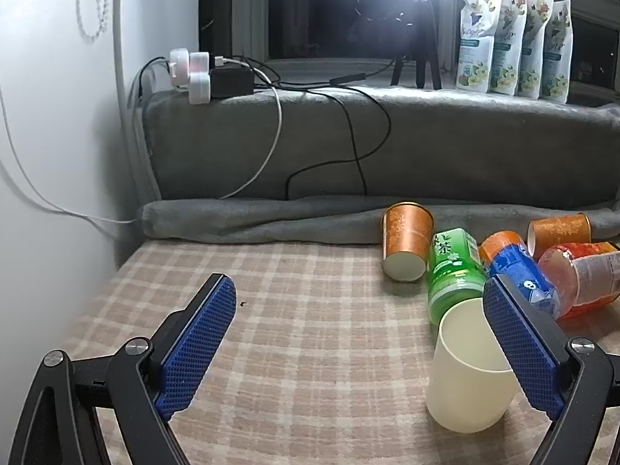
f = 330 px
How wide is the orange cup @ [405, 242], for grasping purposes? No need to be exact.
6 centimetres

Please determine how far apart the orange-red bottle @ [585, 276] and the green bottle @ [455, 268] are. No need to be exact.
14 centimetres

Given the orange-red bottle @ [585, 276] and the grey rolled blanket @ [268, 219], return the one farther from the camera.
the grey rolled blanket

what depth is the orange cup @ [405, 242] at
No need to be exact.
38 centimetres

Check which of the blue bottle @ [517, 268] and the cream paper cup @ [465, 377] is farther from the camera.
the blue bottle

